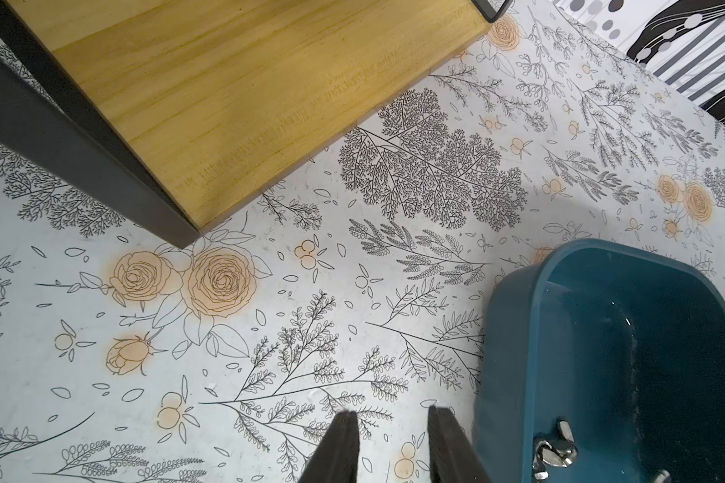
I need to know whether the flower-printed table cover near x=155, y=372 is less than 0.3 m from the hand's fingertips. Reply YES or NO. YES
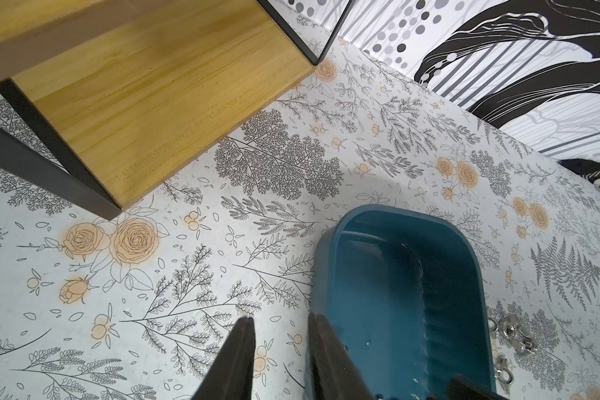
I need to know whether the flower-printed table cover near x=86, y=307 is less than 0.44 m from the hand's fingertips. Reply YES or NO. YES
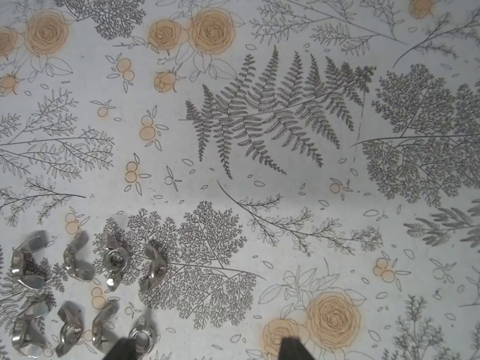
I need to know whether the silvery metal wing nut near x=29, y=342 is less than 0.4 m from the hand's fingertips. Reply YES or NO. YES
